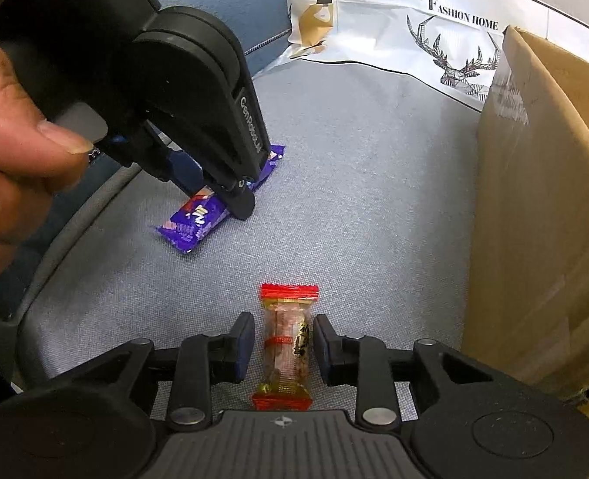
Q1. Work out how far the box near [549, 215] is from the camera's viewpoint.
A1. 0.102 m

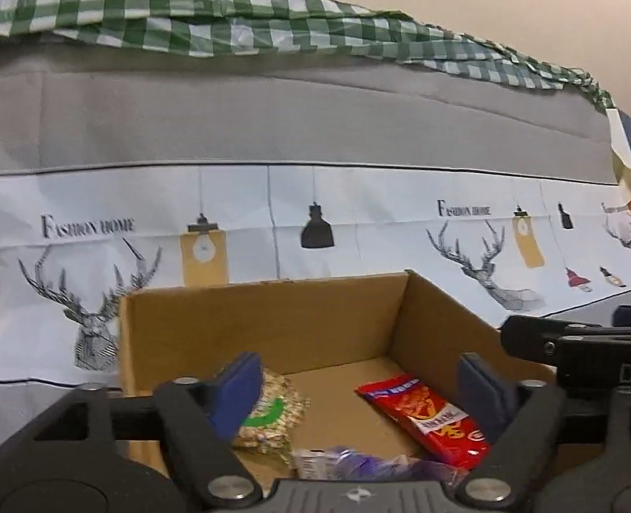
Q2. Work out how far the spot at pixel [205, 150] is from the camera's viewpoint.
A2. 0.559 m

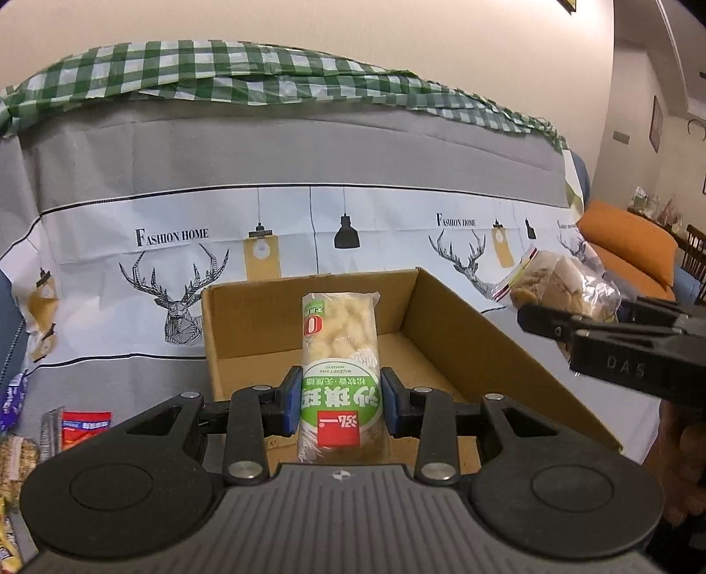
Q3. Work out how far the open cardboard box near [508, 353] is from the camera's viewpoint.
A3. 0.314 m

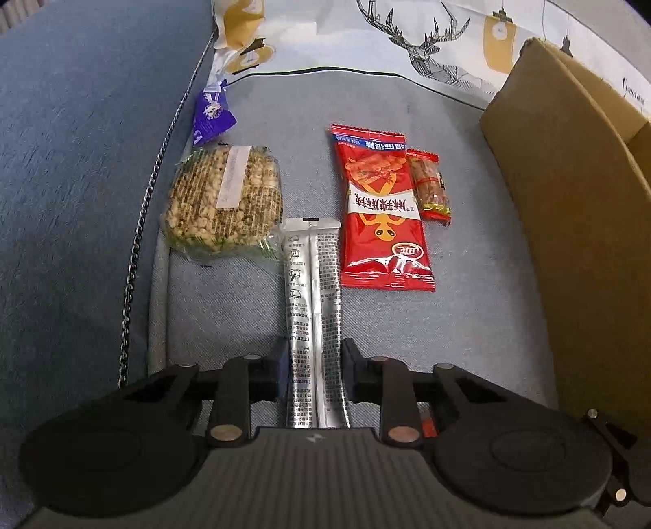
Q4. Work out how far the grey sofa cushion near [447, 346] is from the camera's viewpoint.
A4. 0.178 m

